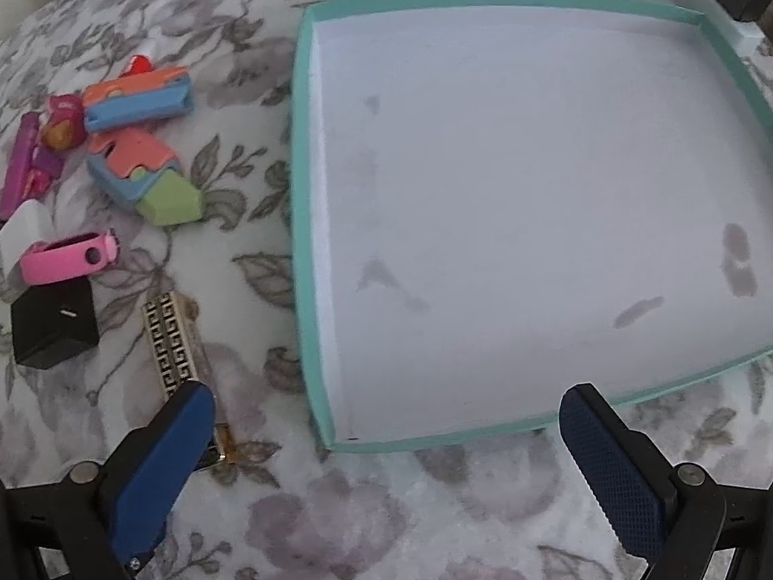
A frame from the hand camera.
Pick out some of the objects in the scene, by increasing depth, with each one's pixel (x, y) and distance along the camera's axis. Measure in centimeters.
black cube: [52, 324], 15.4 cm
pink fitness band: [82, 254], 15.7 cm
gold patterned lighter: [175, 342], 16.2 cm
blue and orange toy: [140, 172], 19.2 cm
blue and orange toy: [132, 97], 19.3 cm

